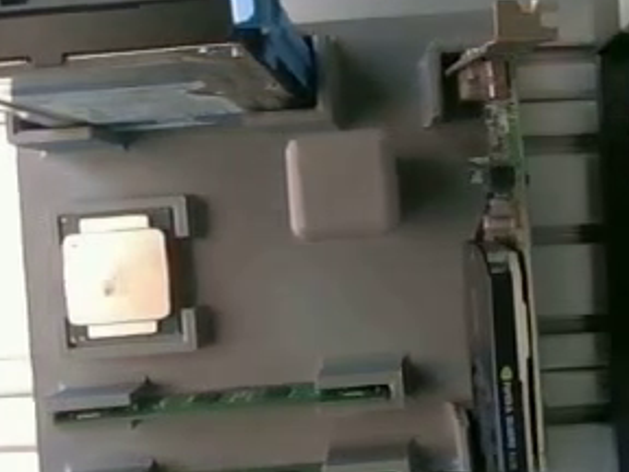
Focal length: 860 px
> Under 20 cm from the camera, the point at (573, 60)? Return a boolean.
False
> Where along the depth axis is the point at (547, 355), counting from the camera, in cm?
About 37.3 cm.
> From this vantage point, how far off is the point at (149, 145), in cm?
About 38.3 cm.
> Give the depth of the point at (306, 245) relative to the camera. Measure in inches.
About 14.8 in.
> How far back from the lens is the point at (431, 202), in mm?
About 369 mm.
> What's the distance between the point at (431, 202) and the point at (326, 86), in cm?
About 7.1 cm.
